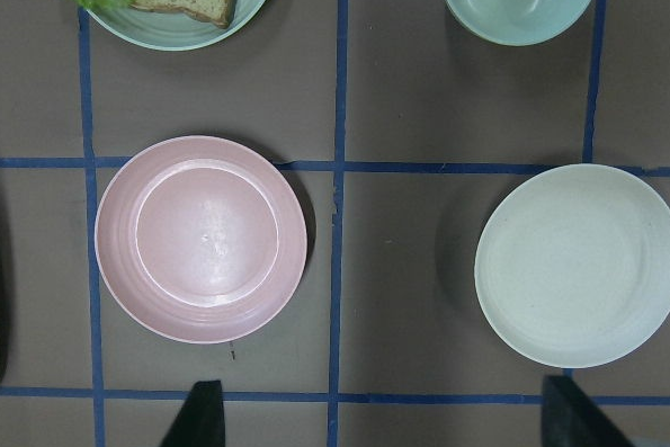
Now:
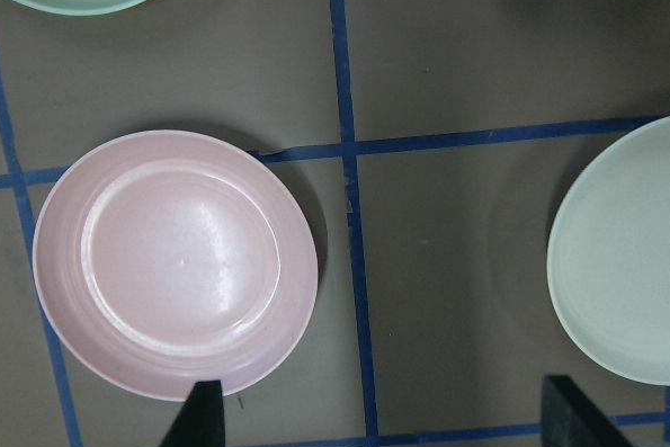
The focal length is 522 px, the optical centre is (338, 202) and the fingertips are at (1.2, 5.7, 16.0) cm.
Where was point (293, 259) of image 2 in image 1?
[288, 244]
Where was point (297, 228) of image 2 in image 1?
[295, 220]
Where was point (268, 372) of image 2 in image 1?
[258, 327]
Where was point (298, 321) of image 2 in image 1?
[286, 291]
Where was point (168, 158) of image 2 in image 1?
[206, 157]
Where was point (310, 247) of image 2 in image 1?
[302, 236]
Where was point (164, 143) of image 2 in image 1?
[206, 146]
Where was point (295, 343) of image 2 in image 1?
[281, 308]
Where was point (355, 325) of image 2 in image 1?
[329, 301]
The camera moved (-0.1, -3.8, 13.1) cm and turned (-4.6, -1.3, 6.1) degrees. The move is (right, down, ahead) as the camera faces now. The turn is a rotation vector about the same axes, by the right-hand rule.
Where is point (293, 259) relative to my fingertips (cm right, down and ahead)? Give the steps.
Same point in image 1: (288, 244)
Lens distortion: small
With the camera's turn undone = (288, 244) rotated by (4.6, 1.3, -6.1) degrees = (303, 206)
Parallax in y = 206 - 259 = -53 px
Pixels from centre = 206 - 202 = 4 px
Depth = (focal length · move down - pixels from centre · move ahead) / parallax = (522 · (-3.8) - 4 · 13.1) / (-53) = (-1983.6 - 52.4) / (-53) = -2036 / (-53) = 38.4 cm
Right of the camera = (x - centre x) · depth / focal length = (293 - 338) · 38.4 / 522 = -3.3 cm
Down from the camera = (y - centre y) · depth / focal length = (259 - 202) · 38.4 / 522 = 4.2 cm
Offset = (right, down, depth) - fingertips = (-3.3, 4.2, 38.4) - (1.2, 5.7, 16.0) = (-4.5, -1.5, 22.4) cm
Is that point where the fingertips would close? no
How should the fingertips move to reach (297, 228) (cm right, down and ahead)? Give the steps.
Same point in image 1: (295, 220)
Lens distortion: small
With the camera's turn undone = (295, 220) rotated by (4.6, 1.3, -6.1) degrees = (307, 182)
Parallax in y = 182 - 228 = -46 px
Pixels from centre = 182 - 202 = -20 px
Depth = (focal length · move down - pixels from centre · move ahead) / parallax = (522 · (-3.8) - (-20) · 13.1) / (-46) = (-1983.6 - (-262)) / (-46) = -1721.6 / (-46) = 37.4 cm
Right of the camera = (x - centre x) · depth / focal length = (297 - 338) · 37.4 / 522 = -2.9 cm
Down from the camera = (y - centre y) · depth / focal length = (228 - 202) · 37.4 / 522 = 1.9 cm
Offset = (right, down, depth) - fingertips = (-2.9, 1.9, 37.4) - (1.2, 5.7, 16.0) = (-4.1, -3.8, 21.4) cm
Is that point where the fingertips would close? no
